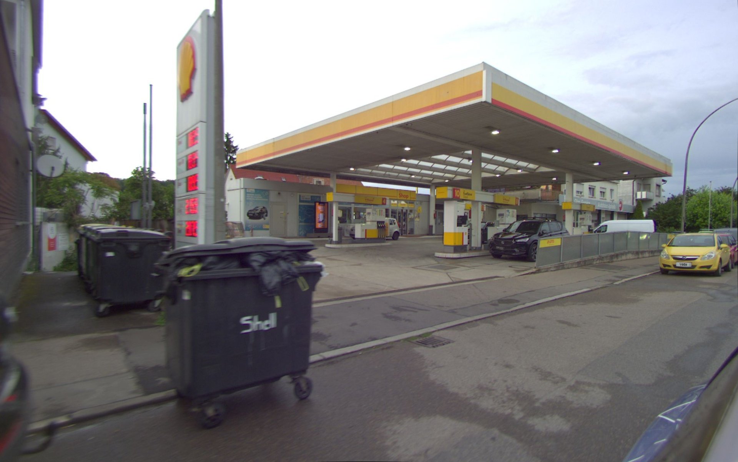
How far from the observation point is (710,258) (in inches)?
509

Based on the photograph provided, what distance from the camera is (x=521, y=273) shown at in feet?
40.2

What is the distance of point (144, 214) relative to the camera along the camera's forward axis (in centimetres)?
927

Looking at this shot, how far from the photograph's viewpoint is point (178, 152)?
25.6 feet

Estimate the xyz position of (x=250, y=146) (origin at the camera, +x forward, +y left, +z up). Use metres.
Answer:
(22.68, 6.76, 4.58)

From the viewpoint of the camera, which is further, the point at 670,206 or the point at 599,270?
the point at 670,206

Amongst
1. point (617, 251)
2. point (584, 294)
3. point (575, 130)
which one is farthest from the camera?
point (617, 251)

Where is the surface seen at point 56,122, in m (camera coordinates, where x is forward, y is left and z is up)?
(35.95, 28.98, 9.42)

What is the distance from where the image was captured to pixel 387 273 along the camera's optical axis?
11.8 m

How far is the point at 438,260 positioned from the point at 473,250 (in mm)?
2770

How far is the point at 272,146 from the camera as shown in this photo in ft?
67.6

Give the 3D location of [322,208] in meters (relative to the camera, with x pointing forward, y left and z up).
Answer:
(26.18, 2.85, 1.19)

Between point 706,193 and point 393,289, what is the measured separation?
2326 inches

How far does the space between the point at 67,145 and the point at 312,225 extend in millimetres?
29446

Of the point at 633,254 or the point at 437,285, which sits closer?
the point at 437,285

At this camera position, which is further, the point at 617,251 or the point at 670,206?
the point at 670,206

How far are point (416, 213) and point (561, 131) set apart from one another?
63.5ft

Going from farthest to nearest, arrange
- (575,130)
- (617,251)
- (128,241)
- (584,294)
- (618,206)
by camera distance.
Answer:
(618,206) > (617,251) > (575,130) > (584,294) > (128,241)

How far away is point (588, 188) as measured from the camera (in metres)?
40.7

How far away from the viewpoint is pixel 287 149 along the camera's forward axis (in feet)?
63.3

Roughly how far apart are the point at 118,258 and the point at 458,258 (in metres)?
12.4

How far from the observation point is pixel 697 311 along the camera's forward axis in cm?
713

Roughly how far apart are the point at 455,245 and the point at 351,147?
269 inches
